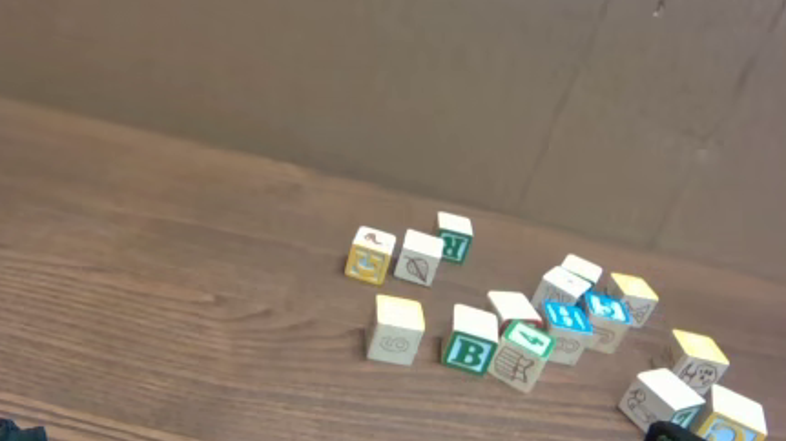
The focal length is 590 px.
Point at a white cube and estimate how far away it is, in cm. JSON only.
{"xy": [662, 399], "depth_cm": 36.0}
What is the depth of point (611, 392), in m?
0.403
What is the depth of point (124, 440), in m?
0.290
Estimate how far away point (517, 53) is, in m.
0.558
